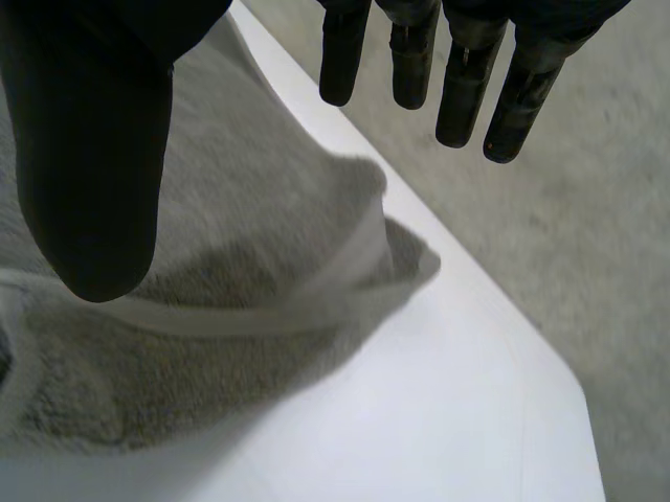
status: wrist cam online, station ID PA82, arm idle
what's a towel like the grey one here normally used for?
Drying or wiping things
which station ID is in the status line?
The station ID is PA82.
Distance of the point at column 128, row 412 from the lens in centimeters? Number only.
16.8
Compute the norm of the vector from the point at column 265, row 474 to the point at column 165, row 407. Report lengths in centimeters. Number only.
5.4
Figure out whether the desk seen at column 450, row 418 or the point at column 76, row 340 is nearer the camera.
point at column 76, row 340
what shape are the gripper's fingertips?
They are elongated with rounded ends.
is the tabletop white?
Yes, the tabletop is white.
